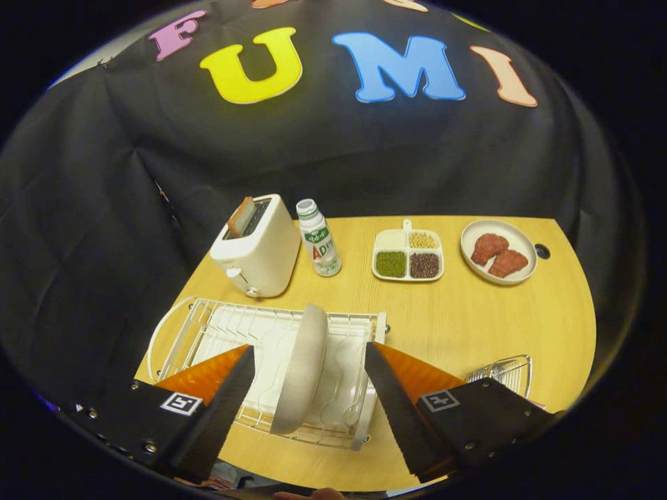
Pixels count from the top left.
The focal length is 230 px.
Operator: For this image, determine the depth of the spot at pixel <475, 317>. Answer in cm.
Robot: 34.5
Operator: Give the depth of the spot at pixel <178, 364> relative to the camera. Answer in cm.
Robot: 36.0
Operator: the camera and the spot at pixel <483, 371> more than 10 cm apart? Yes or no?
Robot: yes
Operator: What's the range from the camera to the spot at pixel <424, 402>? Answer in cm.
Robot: 6.5
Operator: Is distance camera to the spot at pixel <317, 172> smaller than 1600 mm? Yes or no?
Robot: yes
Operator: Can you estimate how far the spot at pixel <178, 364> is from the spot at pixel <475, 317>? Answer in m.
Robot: 0.632
